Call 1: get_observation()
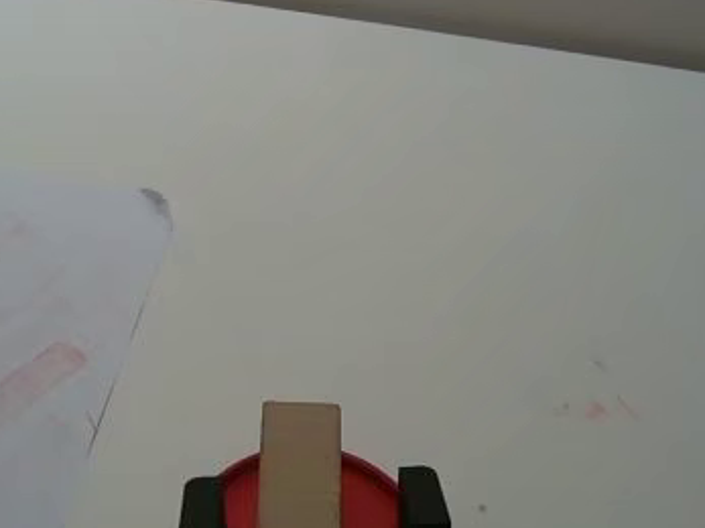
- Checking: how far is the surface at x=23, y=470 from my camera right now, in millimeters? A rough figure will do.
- ~201mm
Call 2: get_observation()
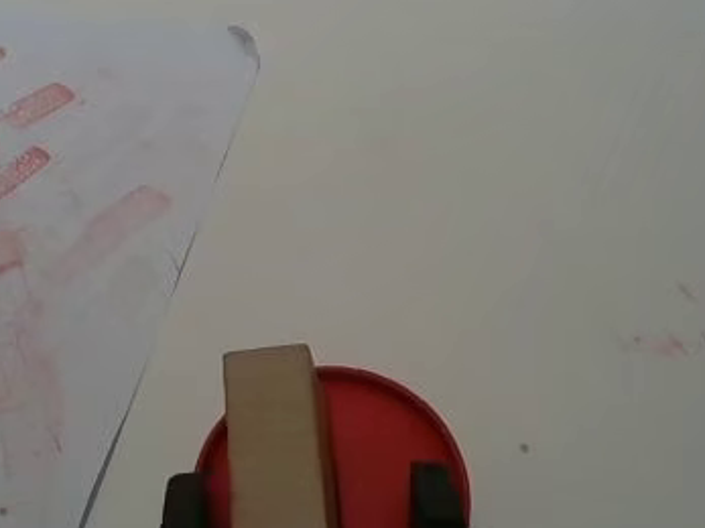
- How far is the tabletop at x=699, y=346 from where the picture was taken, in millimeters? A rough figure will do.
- ~209mm
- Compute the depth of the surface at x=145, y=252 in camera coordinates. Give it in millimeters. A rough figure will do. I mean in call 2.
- ~219mm
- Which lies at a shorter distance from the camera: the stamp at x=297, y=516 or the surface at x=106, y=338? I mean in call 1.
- The stamp at x=297, y=516
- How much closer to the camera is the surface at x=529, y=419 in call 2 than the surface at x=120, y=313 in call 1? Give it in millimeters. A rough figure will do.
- 42mm
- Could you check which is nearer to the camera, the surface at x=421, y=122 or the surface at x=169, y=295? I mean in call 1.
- The surface at x=169, y=295
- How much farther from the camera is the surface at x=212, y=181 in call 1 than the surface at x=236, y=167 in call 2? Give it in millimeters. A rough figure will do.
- 44mm
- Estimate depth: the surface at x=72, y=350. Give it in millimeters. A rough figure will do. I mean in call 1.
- ~228mm
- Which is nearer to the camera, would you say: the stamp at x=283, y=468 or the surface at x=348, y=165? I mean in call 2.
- The stamp at x=283, y=468
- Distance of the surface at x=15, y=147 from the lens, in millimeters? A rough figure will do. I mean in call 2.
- ~238mm
